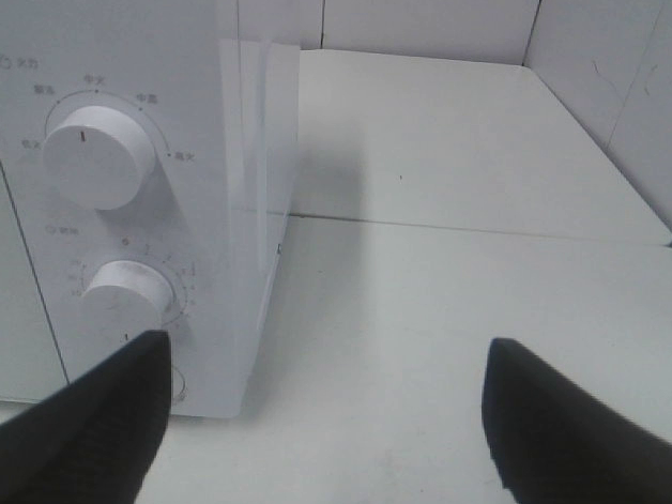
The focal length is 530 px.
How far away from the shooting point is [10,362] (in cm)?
28.7

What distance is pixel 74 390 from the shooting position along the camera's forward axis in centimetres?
8.8

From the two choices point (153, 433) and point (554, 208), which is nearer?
point (153, 433)

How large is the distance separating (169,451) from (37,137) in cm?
18.5

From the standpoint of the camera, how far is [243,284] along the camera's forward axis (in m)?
0.278

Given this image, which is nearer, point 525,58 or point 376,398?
point 376,398

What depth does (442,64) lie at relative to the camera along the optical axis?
94.7cm

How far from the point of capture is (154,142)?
21.0cm

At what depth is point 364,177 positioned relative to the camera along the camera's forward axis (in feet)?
1.917

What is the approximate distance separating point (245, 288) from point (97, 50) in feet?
0.451

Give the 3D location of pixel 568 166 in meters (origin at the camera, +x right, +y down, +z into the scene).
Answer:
(0.277, -0.102, 0.639)

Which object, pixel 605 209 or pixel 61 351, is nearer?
pixel 61 351

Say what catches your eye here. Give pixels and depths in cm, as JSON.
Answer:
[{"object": "tiled wall", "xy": [624, 61], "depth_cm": 65.1}]

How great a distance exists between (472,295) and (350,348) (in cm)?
11.9

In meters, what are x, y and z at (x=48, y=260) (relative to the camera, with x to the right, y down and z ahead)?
(-0.131, 0.004, 0.247)

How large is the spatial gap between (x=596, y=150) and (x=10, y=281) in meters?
0.659

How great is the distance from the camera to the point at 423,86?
84.7cm

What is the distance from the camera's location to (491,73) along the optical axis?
0.925m
